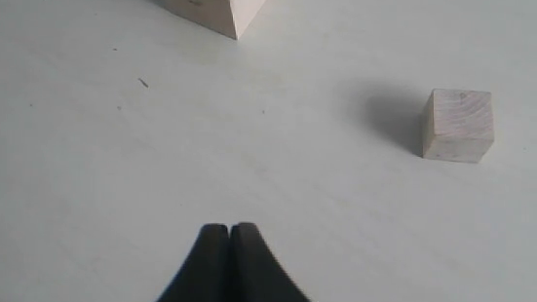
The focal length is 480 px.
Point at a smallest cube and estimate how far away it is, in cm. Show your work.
Position in the image: (457, 123)
Opposite edges: (458, 90), (458, 161)
Apparent span = 161 − 90 = 71 px
Real span ≈ 5.3 cm
Depth = focal length × real span ÷ apparent span = 480 × 5.3 ÷ 71 = 35.8 cm
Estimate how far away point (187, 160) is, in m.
0.40
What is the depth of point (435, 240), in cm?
34.3
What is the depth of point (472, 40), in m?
0.41
